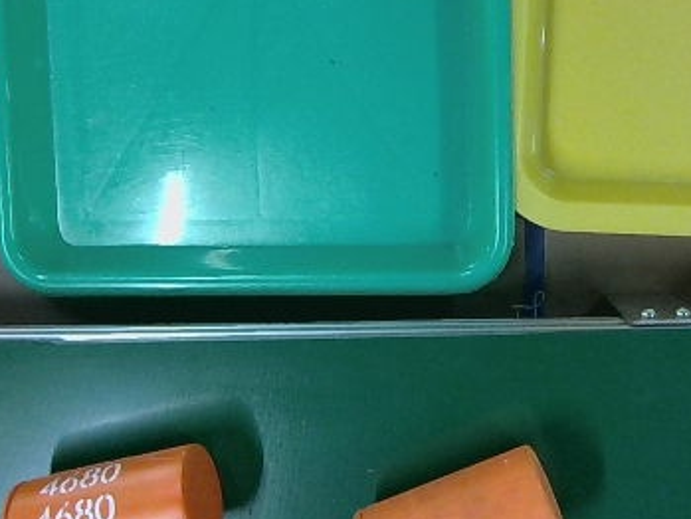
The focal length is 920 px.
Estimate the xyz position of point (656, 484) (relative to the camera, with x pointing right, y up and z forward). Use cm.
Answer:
(13.5, -9.8, 39.6)

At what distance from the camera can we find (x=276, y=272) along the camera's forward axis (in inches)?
17.66

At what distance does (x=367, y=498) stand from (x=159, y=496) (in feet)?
0.292

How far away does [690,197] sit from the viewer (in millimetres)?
425

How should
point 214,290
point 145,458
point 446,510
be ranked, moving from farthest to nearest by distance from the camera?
point 214,290
point 145,458
point 446,510

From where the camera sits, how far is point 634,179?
1.452 ft

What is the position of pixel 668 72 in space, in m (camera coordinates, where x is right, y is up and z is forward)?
(0.157, 0.091, 0.433)

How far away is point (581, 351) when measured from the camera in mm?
391

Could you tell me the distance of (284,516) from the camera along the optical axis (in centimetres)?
42.3

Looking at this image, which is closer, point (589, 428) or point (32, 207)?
point (589, 428)

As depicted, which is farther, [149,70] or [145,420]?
[149,70]

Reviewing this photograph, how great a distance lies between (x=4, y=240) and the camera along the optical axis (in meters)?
0.465

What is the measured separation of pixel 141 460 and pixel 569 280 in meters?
0.218

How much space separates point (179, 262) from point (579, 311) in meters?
0.201

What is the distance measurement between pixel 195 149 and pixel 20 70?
0.091 m

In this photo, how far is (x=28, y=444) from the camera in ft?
1.426

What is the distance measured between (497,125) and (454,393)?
0.123 meters

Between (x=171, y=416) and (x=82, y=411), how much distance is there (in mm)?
41

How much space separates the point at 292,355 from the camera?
0.410 metres

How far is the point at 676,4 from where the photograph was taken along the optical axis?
16.84 inches

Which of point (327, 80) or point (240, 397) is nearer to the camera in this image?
point (240, 397)

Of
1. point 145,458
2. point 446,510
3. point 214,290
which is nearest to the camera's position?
point 446,510

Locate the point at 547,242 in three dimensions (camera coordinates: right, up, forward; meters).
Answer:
(0.101, 0.008, 0.454)
